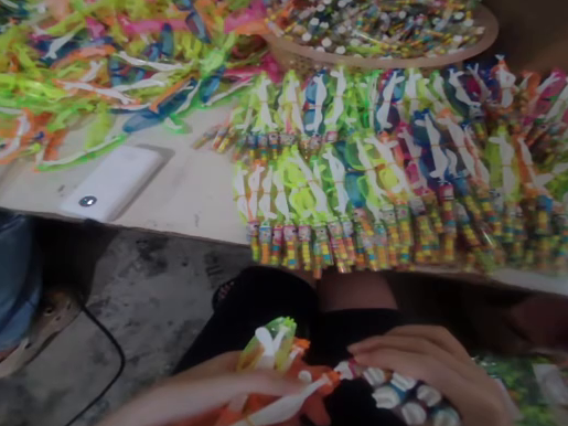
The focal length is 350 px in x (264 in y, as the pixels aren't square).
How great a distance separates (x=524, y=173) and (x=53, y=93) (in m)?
0.694

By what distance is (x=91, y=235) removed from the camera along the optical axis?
0.949 m

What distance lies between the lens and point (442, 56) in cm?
48.0

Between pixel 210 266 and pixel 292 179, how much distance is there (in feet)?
2.130

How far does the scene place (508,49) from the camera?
1.882ft

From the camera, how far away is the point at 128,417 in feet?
0.743

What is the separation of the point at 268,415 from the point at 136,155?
16.25 inches

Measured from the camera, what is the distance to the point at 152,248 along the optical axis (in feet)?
3.312

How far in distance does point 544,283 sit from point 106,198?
539 mm

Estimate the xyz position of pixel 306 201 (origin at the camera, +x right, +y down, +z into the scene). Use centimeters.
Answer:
(2.5, -1.9, 41.2)

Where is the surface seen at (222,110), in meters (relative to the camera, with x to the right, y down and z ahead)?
(-0.108, -0.238, 0.582)

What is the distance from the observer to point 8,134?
483mm

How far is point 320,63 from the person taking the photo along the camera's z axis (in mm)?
490

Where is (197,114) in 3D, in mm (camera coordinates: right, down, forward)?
(-146, -221, 566)

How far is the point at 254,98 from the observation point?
516 millimetres

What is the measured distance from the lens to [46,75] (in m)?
0.523

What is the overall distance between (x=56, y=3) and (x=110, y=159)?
1.143 feet
